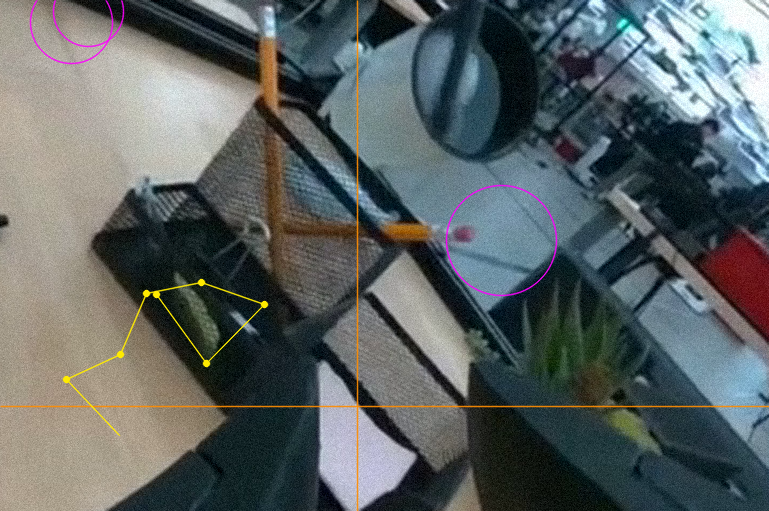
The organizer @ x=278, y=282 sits 10.1 in from the gripper's fingertips.
